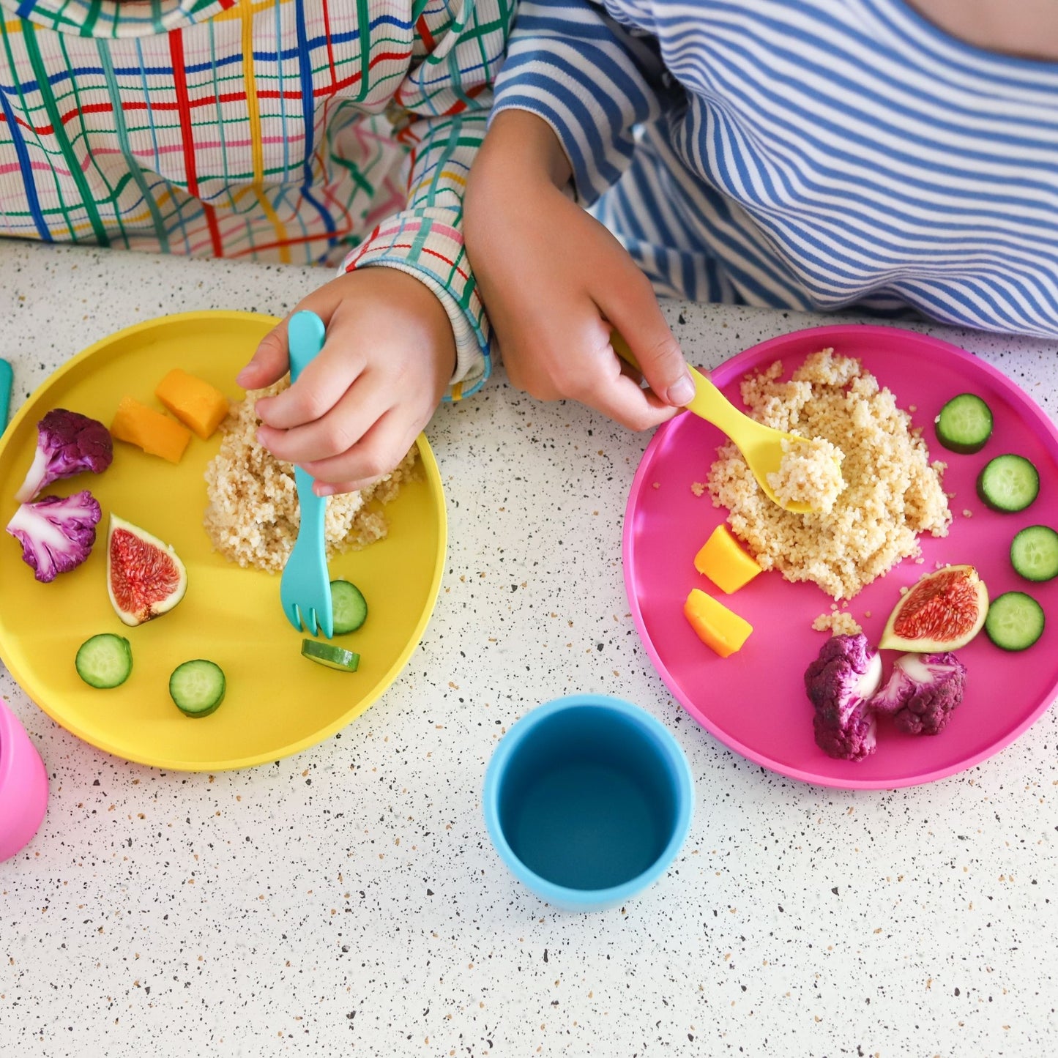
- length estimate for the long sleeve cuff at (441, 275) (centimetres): 7.6
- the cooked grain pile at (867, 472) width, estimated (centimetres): 9.3
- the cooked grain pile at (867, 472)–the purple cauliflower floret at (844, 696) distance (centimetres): 9.7
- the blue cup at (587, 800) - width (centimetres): 7.9
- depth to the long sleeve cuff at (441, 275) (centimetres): 61.3
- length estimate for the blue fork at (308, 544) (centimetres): 12.8
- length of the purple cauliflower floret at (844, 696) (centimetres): 4.8
